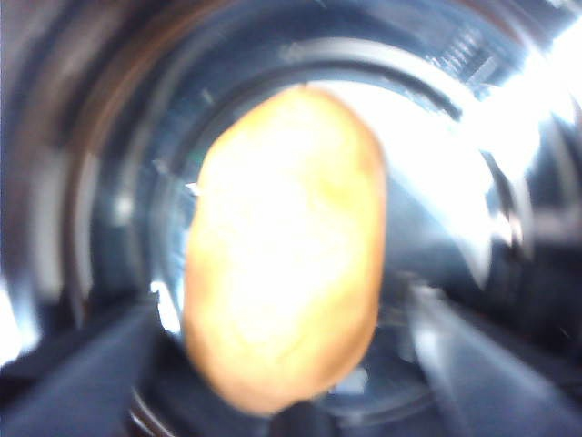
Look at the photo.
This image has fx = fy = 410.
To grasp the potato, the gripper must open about 5.0cm.
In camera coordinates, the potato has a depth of 9.6cm.
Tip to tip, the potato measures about 8.8cm.
